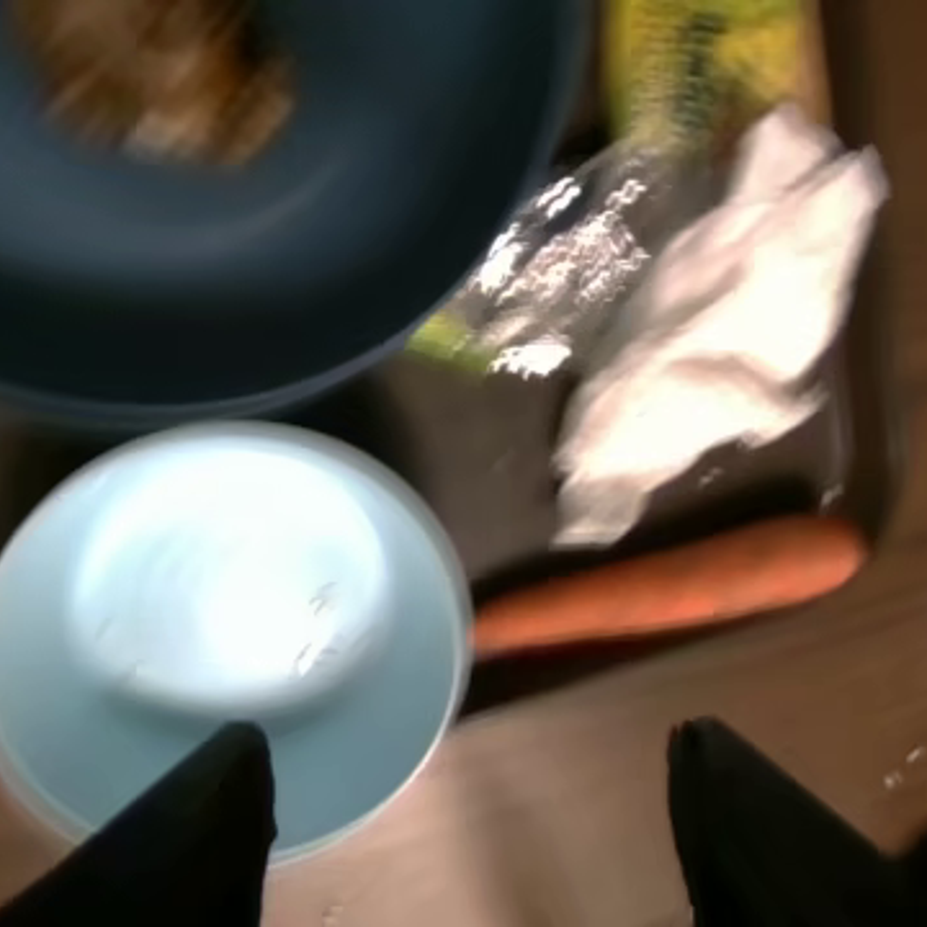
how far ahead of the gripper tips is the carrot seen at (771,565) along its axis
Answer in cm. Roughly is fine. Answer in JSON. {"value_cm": 16}
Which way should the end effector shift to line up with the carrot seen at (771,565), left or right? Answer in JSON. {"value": "right"}
